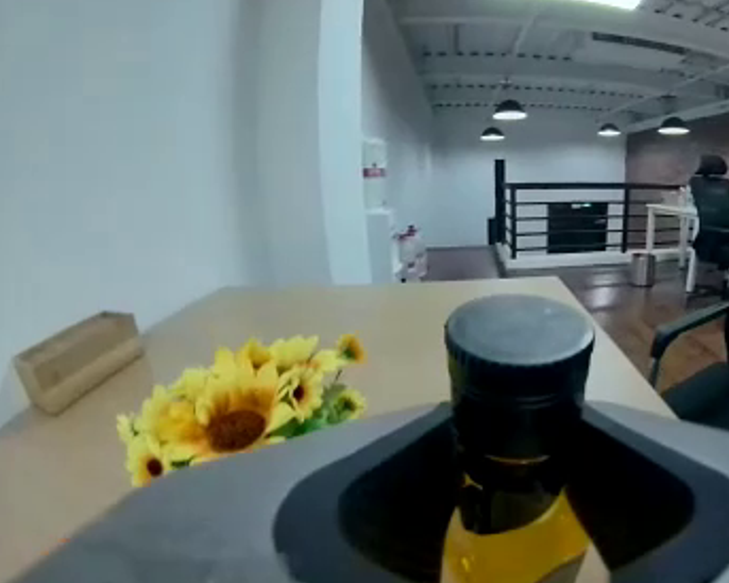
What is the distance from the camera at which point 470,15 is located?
2.32 m

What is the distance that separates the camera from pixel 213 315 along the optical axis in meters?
0.83

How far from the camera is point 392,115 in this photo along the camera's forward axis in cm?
303.6

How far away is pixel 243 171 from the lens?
1.11 meters

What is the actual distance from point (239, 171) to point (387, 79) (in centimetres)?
250.1

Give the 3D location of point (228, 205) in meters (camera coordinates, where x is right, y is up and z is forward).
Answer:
(-0.447, 0.259, 1.059)

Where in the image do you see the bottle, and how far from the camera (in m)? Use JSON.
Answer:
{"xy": [513, 422], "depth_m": 0.076}

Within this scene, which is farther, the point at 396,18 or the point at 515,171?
the point at 515,171

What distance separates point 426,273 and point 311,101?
2551 mm

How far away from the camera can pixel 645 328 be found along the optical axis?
5.350ft

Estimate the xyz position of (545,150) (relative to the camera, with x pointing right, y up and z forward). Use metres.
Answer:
(2.565, 2.112, 3.914)

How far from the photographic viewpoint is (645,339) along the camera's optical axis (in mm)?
1543

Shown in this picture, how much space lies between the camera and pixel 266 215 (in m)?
1.24

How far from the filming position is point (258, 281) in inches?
48.63

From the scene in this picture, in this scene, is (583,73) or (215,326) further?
(583,73)

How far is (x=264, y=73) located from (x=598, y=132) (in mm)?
4861

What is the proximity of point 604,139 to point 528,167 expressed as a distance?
4.538 feet

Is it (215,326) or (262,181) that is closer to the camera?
(215,326)
